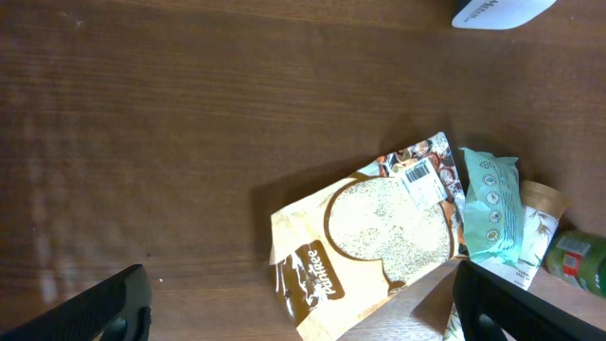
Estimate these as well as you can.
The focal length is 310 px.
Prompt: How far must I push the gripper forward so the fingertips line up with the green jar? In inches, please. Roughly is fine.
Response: 7 inches

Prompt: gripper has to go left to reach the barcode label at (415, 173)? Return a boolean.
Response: false

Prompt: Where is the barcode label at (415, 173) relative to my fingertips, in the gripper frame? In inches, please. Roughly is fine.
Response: 5 inches to the right / 3 inches down / 9 inches forward

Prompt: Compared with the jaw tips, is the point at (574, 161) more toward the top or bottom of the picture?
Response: top

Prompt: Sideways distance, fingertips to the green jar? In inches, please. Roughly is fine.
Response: 11 inches to the right

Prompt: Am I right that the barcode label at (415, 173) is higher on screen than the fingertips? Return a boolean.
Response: true

